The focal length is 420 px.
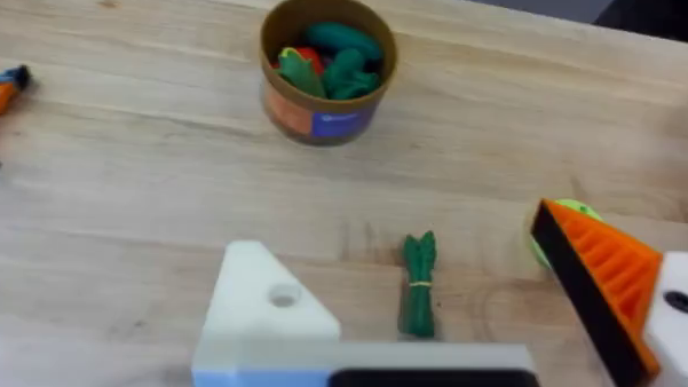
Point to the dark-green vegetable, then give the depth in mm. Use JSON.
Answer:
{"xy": [420, 283], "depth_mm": 403}

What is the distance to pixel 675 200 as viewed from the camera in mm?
533

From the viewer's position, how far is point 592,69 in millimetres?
602

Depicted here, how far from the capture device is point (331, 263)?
0.420 metres

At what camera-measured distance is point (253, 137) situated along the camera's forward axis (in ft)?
1.519

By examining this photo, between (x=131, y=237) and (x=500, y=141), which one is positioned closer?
(x=131, y=237)

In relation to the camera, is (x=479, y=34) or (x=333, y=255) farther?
(x=479, y=34)

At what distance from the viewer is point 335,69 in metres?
0.419

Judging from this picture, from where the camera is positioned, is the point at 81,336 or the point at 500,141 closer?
the point at 81,336

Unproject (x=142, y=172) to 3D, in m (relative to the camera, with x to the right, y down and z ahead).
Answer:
(-0.206, -0.022, 0.424)

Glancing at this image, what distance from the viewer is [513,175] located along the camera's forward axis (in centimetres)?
50.4

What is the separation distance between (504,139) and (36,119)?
0.528m

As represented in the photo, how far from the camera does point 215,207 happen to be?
1.387 ft

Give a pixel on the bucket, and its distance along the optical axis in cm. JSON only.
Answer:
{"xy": [325, 65], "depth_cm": 45.0}

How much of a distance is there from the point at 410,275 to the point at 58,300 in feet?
1.058

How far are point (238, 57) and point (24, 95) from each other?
0.228m

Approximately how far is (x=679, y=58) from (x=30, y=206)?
87.6 centimetres

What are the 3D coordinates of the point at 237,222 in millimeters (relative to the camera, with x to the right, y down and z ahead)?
(-108, 30, 421)

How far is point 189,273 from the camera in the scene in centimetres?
39.2
